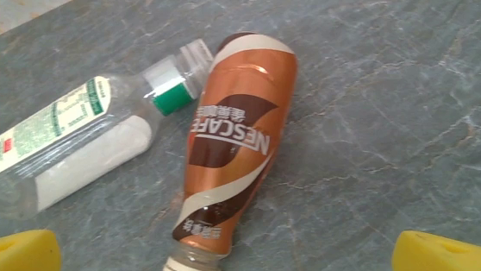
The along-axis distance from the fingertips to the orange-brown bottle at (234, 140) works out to 9.9 centimetres.
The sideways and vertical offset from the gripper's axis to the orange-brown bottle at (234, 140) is 0.5 centimetres to the right and 2.2 centimetres down.
